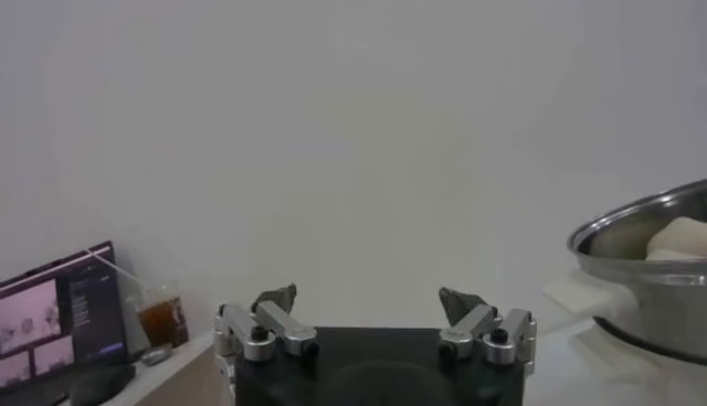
what is distance of point column 73, row 317 to the camera
Roughly is fine. Answer in a sentence.
Answer: It's 0.76 m away.
Estimate the true distance between point column 73, row 317 and point column 629, row 332. Roughly is fine. Tell me briefly.
Answer: Somewhere around 0.95 m.
distance from camera to point column 629, row 332? Roughly is fine. Tell me briefly.
Answer: Roughly 0.30 m.
Give me the range from the camera to point column 52, row 235. Roughly is fine. Answer in a sentence.
Answer: That's 0.81 m.
What depth would a depth sensor at the camera report for point column 117, row 148? Roughly is fine. Tell me briefly.
Answer: Somewhere near 0.77 m.
Any idea how far point column 94, row 275 is from point column 52, row 235? Roughly is fine. Tell me briefly.
Answer: approx 0.15 m
